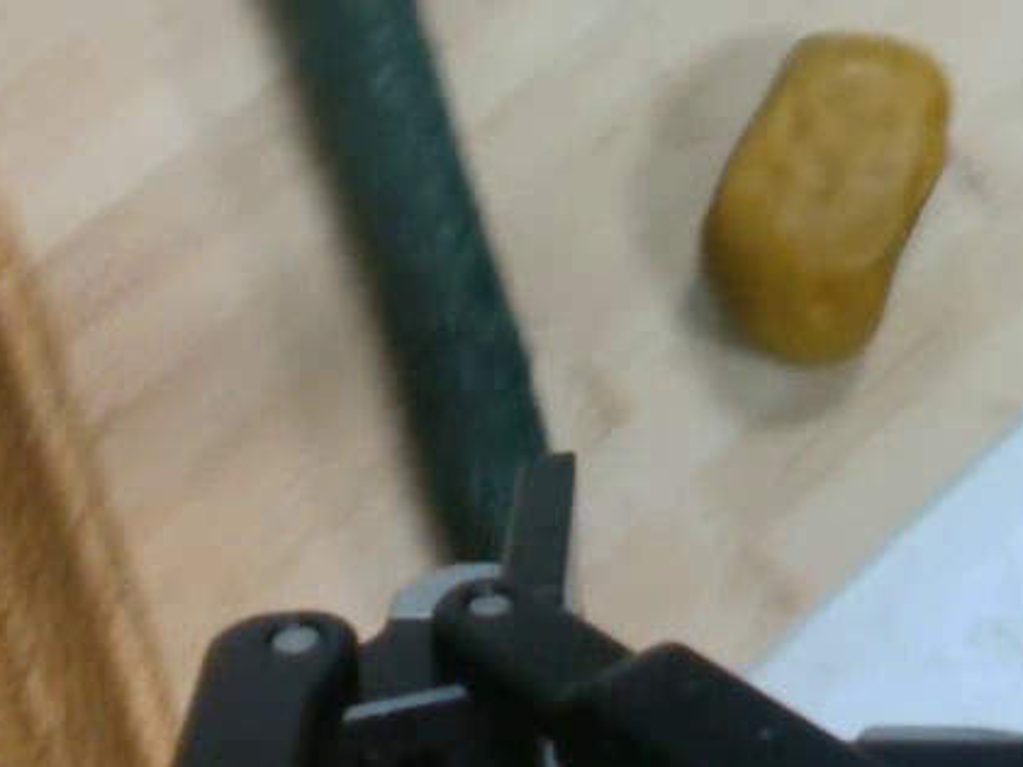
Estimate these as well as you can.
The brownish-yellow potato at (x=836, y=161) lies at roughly 38.2 cm from the camera.
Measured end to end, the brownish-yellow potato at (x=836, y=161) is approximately 9.1 cm.
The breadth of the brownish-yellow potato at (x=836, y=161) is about 5.1 cm.
